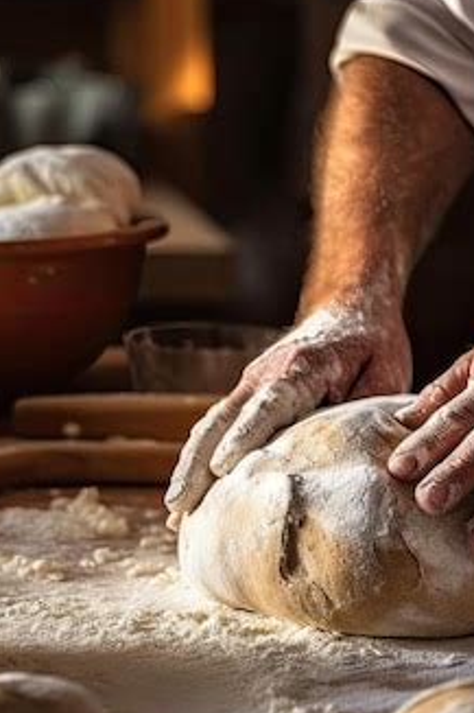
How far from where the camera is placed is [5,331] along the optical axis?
2038 mm

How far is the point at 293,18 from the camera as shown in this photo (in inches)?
224

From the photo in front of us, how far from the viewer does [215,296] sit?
3.07 meters

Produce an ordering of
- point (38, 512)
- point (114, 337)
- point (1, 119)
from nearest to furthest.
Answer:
point (38, 512), point (114, 337), point (1, 119)

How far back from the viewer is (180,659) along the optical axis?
4.60 feet

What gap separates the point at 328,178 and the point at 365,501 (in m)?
0.78

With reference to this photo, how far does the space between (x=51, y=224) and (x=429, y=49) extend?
19.4 inches

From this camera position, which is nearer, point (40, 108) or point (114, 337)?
point (114, 337)

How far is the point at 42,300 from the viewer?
2030 millimetres

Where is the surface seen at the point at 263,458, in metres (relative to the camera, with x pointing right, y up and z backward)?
(0.02, -0.08, -1.58)

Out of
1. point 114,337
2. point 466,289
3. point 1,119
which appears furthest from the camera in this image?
point 466,289

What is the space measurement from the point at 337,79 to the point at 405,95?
12 centimetres

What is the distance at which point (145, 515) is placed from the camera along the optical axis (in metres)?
1.81

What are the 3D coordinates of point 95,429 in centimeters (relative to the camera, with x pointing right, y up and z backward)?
(-14, -7, -195)

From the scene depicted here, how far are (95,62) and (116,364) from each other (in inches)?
113

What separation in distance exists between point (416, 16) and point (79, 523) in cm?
82

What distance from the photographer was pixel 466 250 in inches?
224

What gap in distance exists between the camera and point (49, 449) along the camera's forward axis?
190cm

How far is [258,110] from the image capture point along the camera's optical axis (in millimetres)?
5674

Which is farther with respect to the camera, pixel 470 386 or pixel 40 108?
pixel 40 108

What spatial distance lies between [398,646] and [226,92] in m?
4.37

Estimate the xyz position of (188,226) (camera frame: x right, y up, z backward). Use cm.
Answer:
(-8, 22, -338)

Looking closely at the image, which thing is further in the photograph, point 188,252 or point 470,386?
point 188,252
